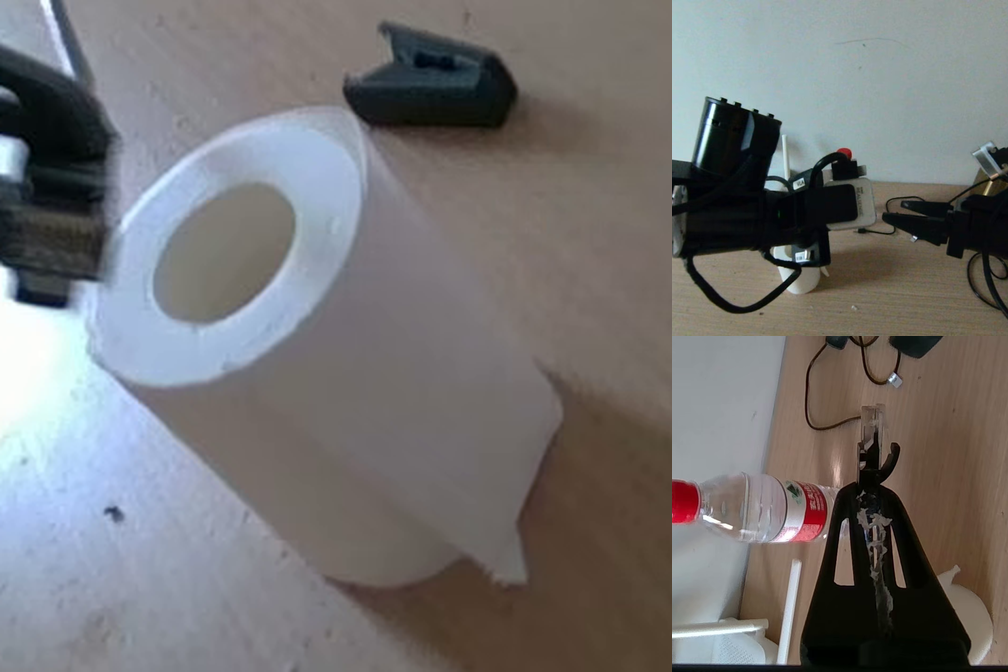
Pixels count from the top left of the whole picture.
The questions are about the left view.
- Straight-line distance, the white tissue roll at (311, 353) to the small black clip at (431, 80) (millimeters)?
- 160 millimeters.
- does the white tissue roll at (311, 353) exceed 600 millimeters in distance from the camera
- No.
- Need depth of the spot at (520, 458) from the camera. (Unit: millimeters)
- 334 millimeters.
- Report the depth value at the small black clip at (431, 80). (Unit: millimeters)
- 426 millimeters.
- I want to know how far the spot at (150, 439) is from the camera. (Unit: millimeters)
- 414 millimeters.
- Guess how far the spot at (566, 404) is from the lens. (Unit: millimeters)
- 349 millimeters.
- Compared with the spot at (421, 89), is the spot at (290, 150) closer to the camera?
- Yes.
